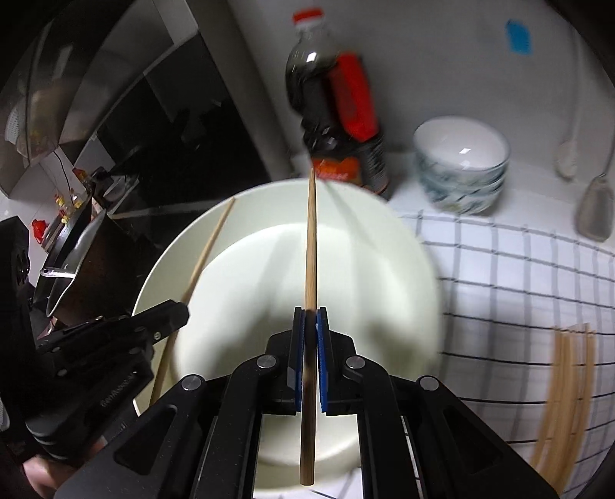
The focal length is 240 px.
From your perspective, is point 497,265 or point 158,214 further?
point 158,214

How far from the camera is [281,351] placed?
0.288ft

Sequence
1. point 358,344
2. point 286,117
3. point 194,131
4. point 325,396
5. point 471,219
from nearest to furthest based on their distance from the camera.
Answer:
point 325,396 → point 358,344 → point 471,219 → point 194,131 → point 286,117

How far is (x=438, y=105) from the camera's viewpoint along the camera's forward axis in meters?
0.23

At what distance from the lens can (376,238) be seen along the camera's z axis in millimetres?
219

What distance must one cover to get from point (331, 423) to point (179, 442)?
145 millimetres

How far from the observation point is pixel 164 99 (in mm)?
248

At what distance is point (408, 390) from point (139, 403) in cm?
21.5

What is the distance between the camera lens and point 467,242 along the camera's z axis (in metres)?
0.22

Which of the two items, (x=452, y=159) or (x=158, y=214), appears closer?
(x=452, y=159)

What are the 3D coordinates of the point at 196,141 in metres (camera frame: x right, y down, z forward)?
(-0.176, -0.189, 0.309)

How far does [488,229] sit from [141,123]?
0.57m

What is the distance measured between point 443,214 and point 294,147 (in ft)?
0.87

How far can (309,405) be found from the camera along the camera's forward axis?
94mm

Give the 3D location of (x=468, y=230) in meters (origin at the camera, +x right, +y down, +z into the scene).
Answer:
(0.179, -0.036, 0.220)

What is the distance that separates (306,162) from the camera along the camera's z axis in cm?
37.6

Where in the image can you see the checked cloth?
(519,276)

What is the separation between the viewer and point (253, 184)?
1.175ft
